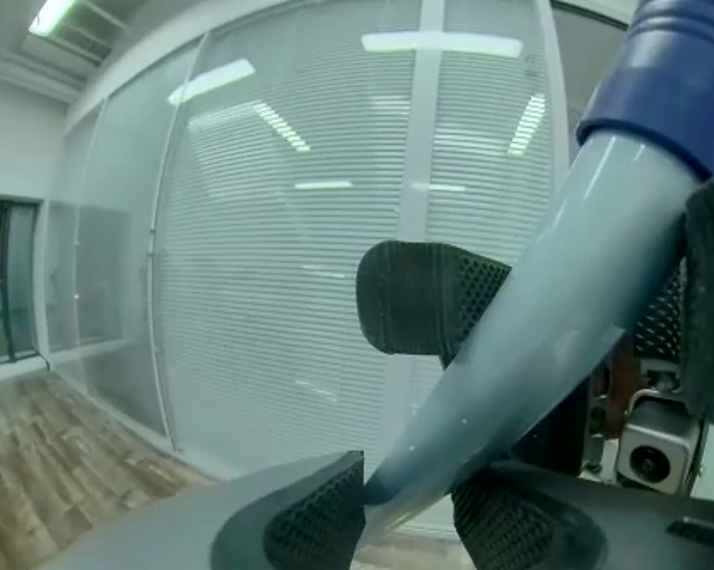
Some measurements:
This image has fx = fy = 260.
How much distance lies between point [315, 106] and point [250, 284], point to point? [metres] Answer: 0.727 m
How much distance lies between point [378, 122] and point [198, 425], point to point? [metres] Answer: 1.579 m
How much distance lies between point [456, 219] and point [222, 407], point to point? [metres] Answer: 1.248 m
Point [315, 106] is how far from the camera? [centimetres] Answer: 93.3 cm
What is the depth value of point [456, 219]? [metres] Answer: 0.771 m
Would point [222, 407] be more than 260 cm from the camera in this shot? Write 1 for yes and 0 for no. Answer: 0
